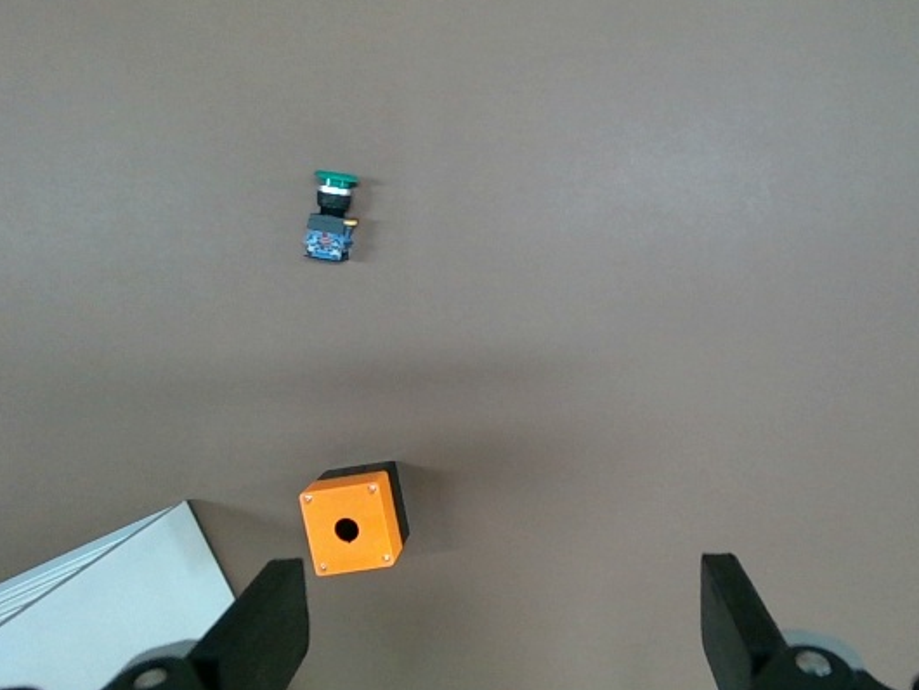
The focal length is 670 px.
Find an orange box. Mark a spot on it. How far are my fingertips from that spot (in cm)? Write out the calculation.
Where the fingertips would meet: pixel (504, 567), depth ~ 16.4 cm
Orange box: pixel (354, 510), depth ~ 58.6 cm
Ahead = object depth - fingertip depth = 58.6 - 16.4 = 42.2 cm
Right of the fingertips ~ -15.9 cm
Down from the fingertips ~ 10.4 cm
Straight-line distance = sqrt(ahead**2 + right**2 + down**2) = sqrt(42.2**2 + (-15.9)**2 + 10.4**2) = 46.3 cm
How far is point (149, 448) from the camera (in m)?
0.650
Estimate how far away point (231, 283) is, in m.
0.631
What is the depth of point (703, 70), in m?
0.597
